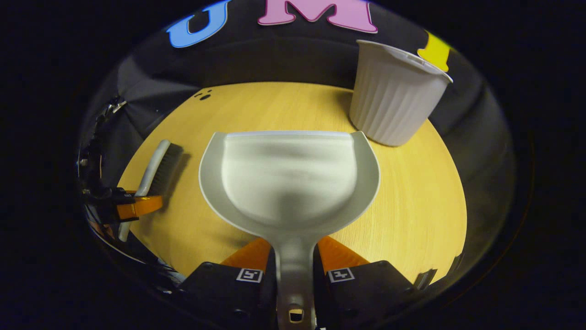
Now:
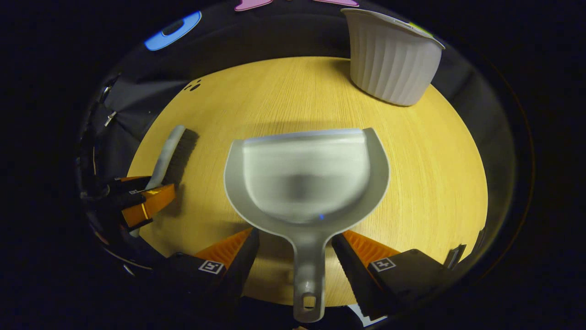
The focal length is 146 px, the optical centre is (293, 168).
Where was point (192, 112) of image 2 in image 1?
[198, 122]
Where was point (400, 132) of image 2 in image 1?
[386, 170]
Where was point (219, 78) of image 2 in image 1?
[229, 91]
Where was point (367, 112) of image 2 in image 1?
hidden
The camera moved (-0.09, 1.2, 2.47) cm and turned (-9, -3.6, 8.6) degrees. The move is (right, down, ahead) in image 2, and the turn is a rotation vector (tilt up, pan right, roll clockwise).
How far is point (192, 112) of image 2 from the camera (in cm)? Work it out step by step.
Match in image 1: (198, 122)
Lens distortion: too large to triangulate
Estimated depth ≈ 29.6 cm
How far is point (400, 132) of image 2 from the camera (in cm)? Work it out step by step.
Match in image 1: (386, 170)
Lens distortion: too large to triangulate
Estimated depth ≈ 19.9 cm
